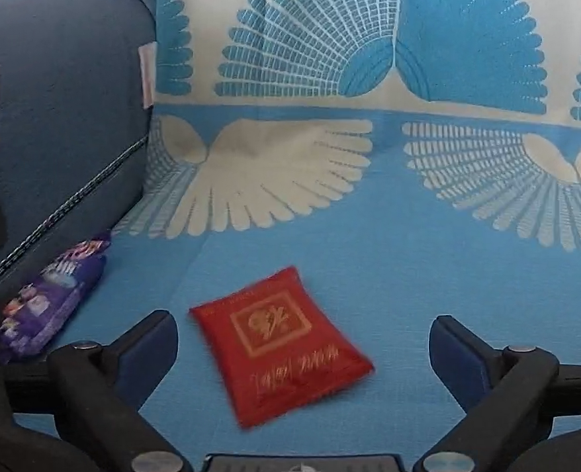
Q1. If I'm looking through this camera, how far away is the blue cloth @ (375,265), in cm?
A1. 26.7 centimetres.

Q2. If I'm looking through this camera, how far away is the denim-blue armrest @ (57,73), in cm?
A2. 25.9 centimetres.

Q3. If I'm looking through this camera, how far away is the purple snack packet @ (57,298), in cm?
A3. 22.6 centimetres.

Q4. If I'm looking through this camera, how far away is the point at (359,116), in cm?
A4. 37.9 centimetres.

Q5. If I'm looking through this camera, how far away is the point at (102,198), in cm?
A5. 31.6 centimetres.

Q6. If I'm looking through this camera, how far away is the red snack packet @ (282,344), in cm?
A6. 19.7 centimetres.

